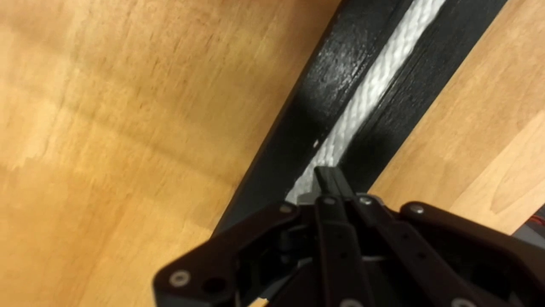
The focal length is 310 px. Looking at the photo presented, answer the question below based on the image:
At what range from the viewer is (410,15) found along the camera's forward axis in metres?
0.15

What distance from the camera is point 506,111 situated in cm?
23.1

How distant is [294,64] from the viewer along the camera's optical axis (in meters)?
0.21

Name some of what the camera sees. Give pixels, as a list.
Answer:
- twisted cord [374,85]

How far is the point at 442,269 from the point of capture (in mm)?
80

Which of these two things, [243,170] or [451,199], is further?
[451,199]

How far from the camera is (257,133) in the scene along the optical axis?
22.6 centimetres

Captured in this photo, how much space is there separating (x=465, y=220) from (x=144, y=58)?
19.6 cm

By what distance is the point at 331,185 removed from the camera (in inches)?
5.66

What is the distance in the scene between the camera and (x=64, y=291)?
0.27m

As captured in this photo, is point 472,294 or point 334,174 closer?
point 472,294

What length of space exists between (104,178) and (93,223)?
0.140 ft

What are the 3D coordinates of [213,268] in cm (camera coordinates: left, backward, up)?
(1.7, -8.9, -3.2)

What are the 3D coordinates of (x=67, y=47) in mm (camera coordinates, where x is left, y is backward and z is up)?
(130, -196, 67)

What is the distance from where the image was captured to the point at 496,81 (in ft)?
0.73

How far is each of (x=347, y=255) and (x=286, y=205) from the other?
0.122 ft

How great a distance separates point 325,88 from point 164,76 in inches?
4.36

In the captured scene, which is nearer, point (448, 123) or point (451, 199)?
point (448, 123)
